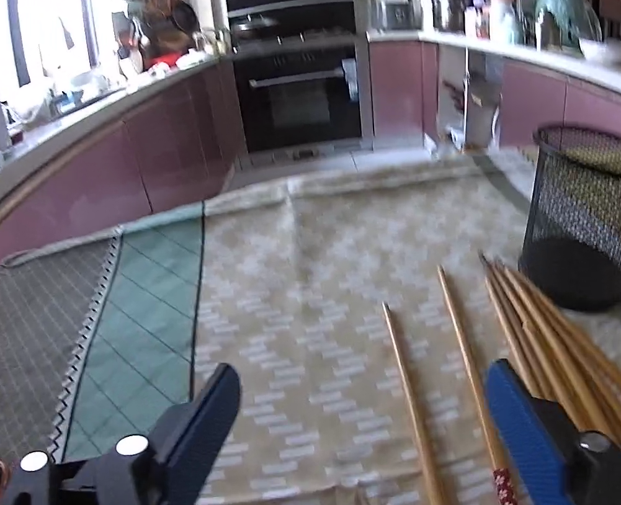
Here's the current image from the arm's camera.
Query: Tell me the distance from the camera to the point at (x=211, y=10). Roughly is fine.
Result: Depth: 2.3 m.
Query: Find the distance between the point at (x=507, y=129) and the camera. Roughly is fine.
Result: Roughly 1.3 m.
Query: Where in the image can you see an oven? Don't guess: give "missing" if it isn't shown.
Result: (x=298, y=99)
